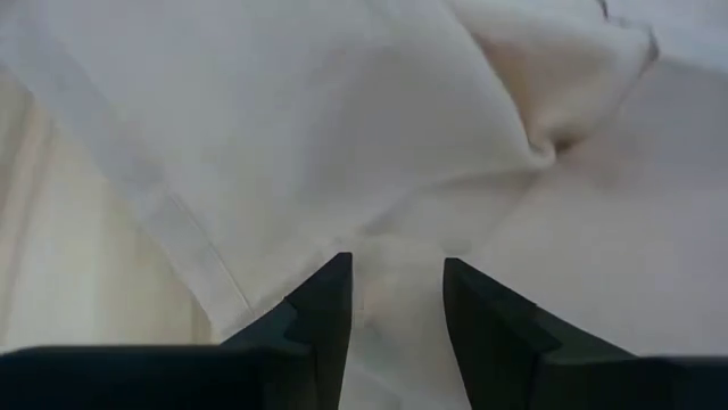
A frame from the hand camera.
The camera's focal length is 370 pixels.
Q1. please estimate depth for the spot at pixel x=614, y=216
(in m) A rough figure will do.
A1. Approximately 0.14 meters

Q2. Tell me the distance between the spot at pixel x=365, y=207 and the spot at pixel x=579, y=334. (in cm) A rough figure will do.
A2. Approximately 9 centimeters

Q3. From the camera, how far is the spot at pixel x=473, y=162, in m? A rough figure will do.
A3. Approximately 0.15 meters

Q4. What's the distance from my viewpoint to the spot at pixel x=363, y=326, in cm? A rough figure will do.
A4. Approximately 13 centimeters

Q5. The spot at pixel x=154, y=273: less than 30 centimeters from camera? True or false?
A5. True

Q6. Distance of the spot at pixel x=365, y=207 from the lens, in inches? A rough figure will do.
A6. Approximately 6 inches

